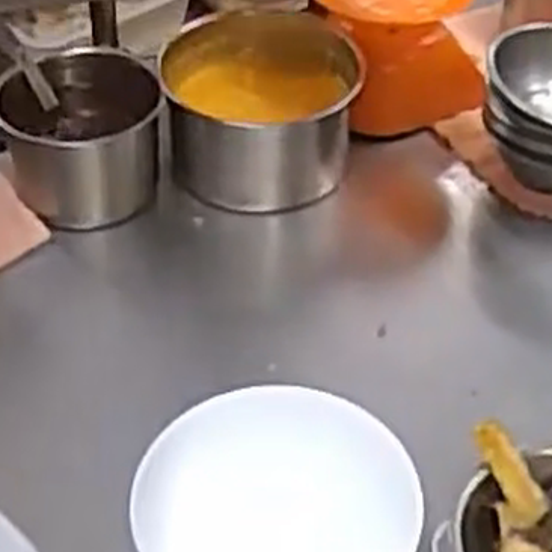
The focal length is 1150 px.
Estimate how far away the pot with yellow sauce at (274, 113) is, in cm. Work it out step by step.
Endpoints: (261, 10), (261, 215)
True size ≈ 20.5 cm
Size in the image = 215 - 10 = 205 px
Distance = focal length × true size / size in the image = 1150 × 20.5 / 205 = 115.0 cm
